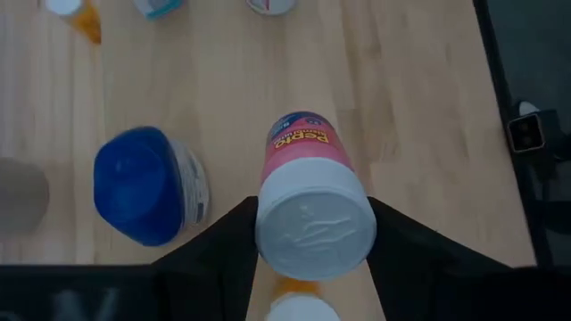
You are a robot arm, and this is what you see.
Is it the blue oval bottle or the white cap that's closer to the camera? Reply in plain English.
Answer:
From the camera's viewpoint, the closer of the blue oval bottle and the white cap is the white cap.
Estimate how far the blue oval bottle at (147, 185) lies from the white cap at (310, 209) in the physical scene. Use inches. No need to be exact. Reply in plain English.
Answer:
The 3D distance between the white cap and the blue oval bottle comes to 4 in.
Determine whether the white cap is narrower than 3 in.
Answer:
Yes.
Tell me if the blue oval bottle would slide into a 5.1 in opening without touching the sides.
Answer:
Yes.
